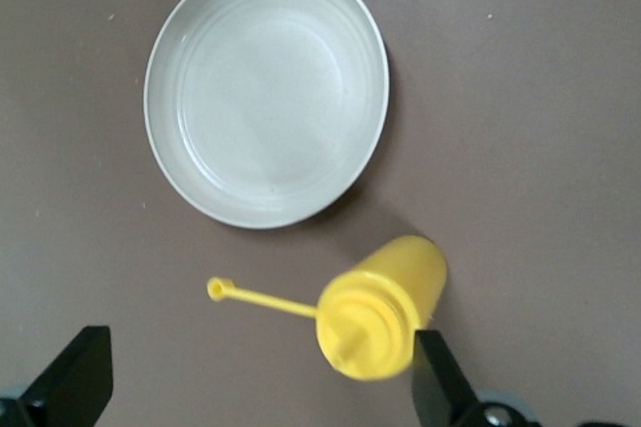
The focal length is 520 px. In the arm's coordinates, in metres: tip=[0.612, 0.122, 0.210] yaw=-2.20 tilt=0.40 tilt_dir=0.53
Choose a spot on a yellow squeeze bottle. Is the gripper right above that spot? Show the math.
Yellow squeeze bottle: at (370, 310)
Where the gripper would land: (330, 294)
Offset right in the image ≈ 0.019 m
Offset up in the image ≈ -0.004 m
Image right, in the arm's axes = (cos(yaw), sin(yaw)) = (cos(-2.20), sin(-2.20)) = (-0.589, -0.808)
Image up, in the arm's axes = (-sin(yaw), cos(yaw)) = (0.808, -0.589)
Move = offset right × image right + offset up × image up = 0.019 × (-0.589, -0.808) + (-0.004) × (0.808, -0.589) = (-0.014, -0.013) m
Target = tip + move = (0.612, 0.122) + (-0.014, -0.013) = (0.598, 0.109) m
Distance to move = √((-0.014)² + (-0.013)²) = 0.019 m
Lined up (within 0.02 m)? 0.019 < 0.02, so yes
